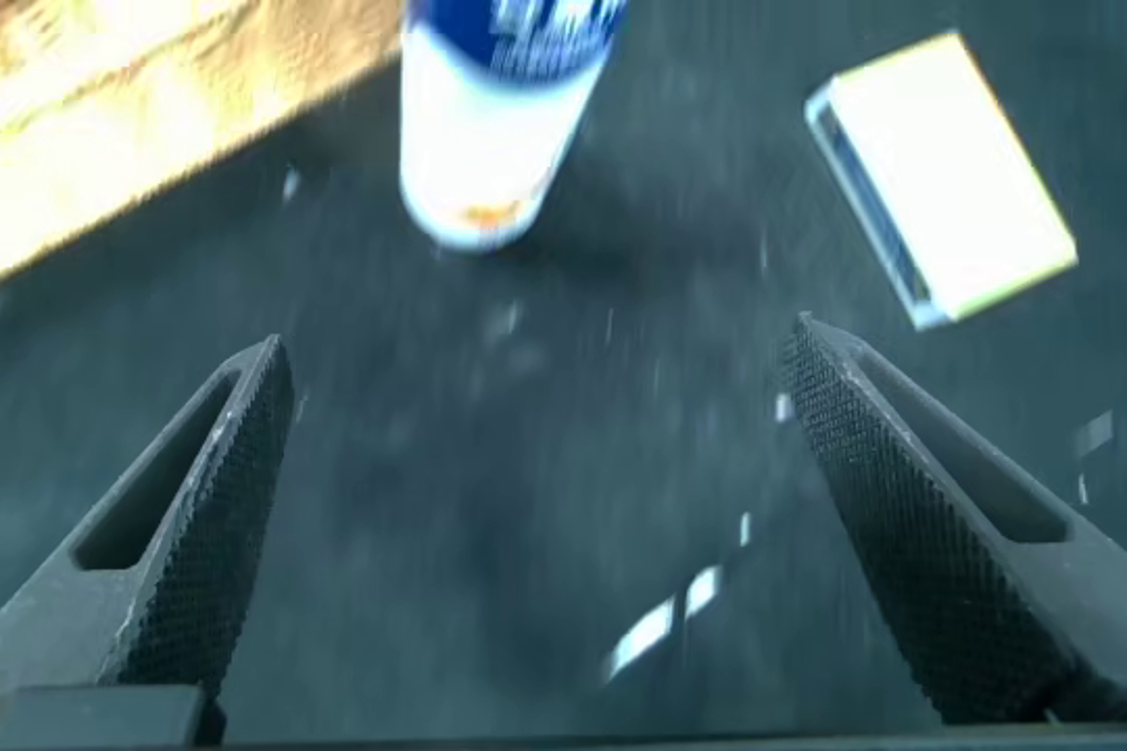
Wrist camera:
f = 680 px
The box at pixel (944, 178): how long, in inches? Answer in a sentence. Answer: Judging from the image, the box at pixel (944, 178) is about 4.1 inches long.
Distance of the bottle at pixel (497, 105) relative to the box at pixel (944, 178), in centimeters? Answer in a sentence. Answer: The bottle at pixel (497, 105) lies at a distance from the box at pixel (944, 178) of about 19.8 centimeters.
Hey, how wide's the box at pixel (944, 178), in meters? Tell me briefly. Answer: Width-wise, the box at pixel (944, 178) comes in at 0.068 meters.
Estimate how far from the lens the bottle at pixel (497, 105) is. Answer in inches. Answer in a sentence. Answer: From the viewpoint of this photo, the bottle at pixel (497, 105) is 6.0 inches away.
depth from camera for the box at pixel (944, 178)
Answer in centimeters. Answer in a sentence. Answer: The box at pixel (944, 178) is at a depth of 25.1 centimeters.
